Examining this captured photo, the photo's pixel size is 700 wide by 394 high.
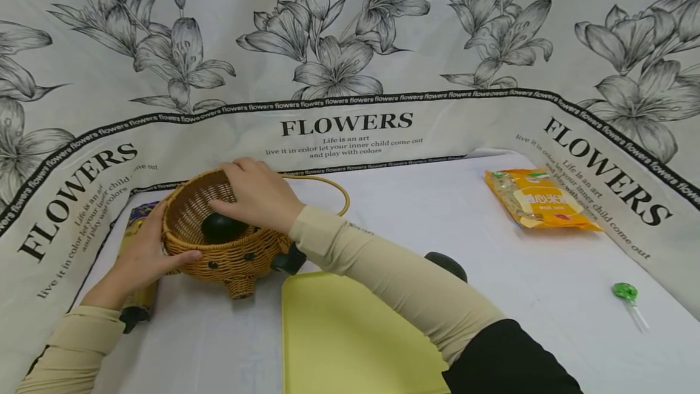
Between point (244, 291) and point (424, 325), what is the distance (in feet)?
0.910

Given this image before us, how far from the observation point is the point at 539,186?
646 millimetres

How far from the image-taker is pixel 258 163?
0.391 meters

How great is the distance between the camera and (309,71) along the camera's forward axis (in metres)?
0.556

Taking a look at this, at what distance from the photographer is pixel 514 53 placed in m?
0.591

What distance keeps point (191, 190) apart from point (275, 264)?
29.1 cm

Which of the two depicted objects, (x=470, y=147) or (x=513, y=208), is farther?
(x=470, y=147)

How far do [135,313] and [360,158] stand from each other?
0.557 m

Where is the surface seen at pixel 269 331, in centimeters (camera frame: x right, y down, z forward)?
(-12.9, 23.7, 46.2)

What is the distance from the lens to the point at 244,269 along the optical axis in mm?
442

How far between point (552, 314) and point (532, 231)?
18.3 centimetres

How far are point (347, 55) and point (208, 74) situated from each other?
260 millimetres

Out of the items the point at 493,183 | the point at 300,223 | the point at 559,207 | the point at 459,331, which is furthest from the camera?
the point at 493,183

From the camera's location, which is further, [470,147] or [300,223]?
[470,147]

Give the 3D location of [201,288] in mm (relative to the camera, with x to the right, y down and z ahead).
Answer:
(-266, 181, 511)

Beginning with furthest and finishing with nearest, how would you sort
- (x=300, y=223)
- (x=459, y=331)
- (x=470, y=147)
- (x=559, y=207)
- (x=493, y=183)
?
(x=470, y=147), (x=493, y=183), (x=559, y=207), (x=300, y=223), (x=459, y=331)

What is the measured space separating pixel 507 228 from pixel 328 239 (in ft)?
1.497

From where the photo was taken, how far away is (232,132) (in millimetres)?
625

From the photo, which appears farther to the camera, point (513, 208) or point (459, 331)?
point (513, 208)

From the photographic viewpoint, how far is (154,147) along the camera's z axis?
61.0 centimetres

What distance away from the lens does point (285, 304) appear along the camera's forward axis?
47.2cm

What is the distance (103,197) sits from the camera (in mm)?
572

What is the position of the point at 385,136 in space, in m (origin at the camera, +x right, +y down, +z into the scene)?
(0.085, -0.161, 0.708)
